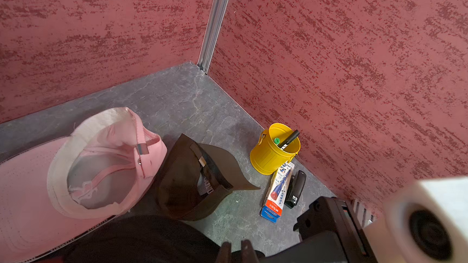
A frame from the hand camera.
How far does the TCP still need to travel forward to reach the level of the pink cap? 207 mm
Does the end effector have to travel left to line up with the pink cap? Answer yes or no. Yes
